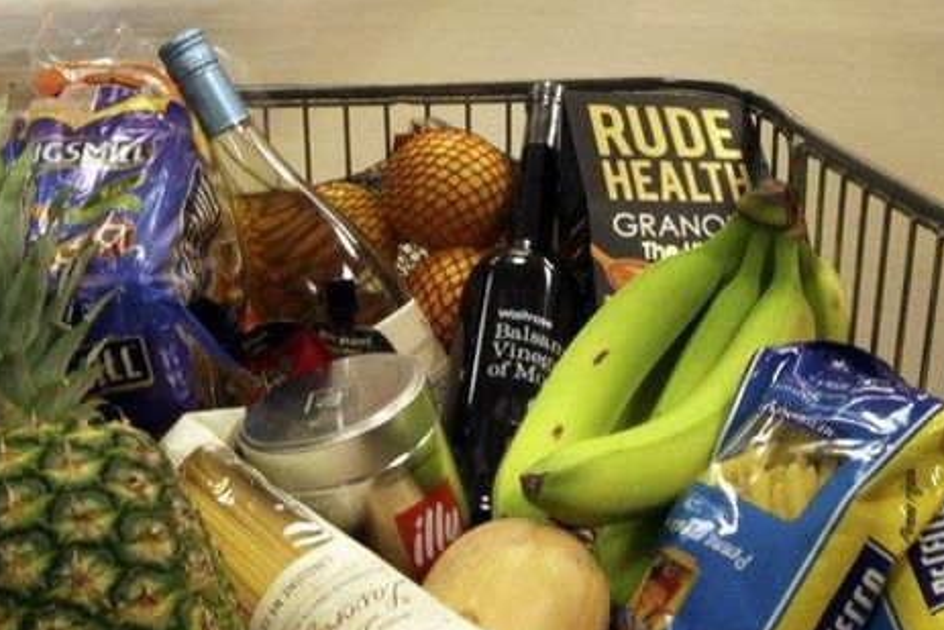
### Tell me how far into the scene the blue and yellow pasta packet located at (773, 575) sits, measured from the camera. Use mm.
459

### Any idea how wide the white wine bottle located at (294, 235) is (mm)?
60

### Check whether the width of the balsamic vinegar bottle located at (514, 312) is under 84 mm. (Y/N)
Y

